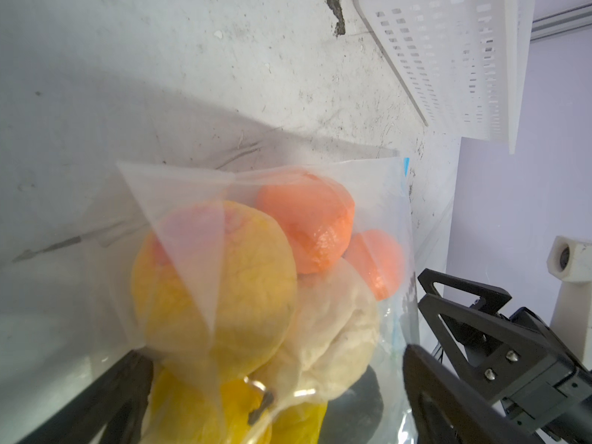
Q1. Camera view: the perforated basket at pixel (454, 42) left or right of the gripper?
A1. right

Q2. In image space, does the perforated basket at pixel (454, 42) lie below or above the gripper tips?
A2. above

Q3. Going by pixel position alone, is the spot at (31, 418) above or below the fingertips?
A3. below

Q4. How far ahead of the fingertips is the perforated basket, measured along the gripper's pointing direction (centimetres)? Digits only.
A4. 17.2

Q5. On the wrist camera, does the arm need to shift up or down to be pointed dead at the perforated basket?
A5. up

